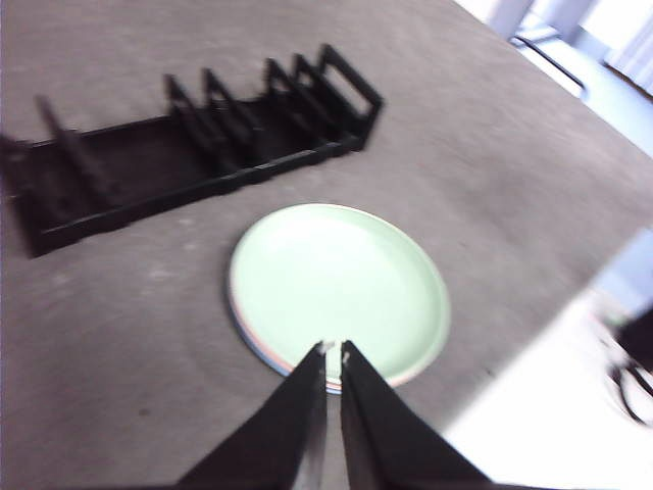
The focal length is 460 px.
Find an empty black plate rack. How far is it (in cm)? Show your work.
Pixel: (185, 152)
Edge pixels: (8, 186), (357, 71)
Apparent size = √((357 - 8)² + (186 - 71)²) = 367 px
Actual size ≈ 40.3 cm
Distance from the camera = focal length × actual size / apparent size = 460 × 40.3 / 367 = 50.5 cm
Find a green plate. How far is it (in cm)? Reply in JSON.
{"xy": [339, 294], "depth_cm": 46.6}
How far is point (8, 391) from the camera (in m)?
0.337
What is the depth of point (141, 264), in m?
0.428
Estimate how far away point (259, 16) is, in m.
0.749
